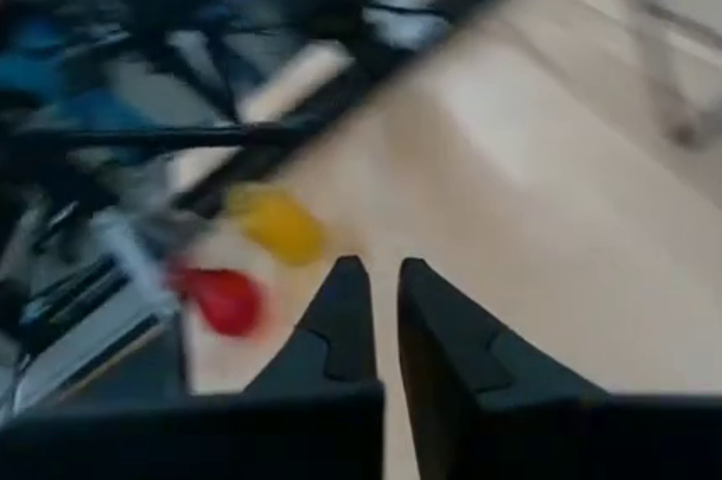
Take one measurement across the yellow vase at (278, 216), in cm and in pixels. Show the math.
Actual span ≈ 5.7 cm
Edge pixels: (260, 244), (292, 197)
Apparent span = √((292 − 260)² + (244 − 197)²) = 57 px
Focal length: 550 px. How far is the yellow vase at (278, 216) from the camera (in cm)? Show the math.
Distance = focal length × actual span ÷ apparent span = 550 × 5.7 ÷ 57 = 55.0 cm
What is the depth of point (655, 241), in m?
0.382
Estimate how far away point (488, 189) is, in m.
0.495
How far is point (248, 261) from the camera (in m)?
0.634
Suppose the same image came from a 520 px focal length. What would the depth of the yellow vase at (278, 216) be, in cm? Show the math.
Distance = focal length × actual span ÷ apparent span = 520 × 5.7 ÷ 57 = 52.0 cm
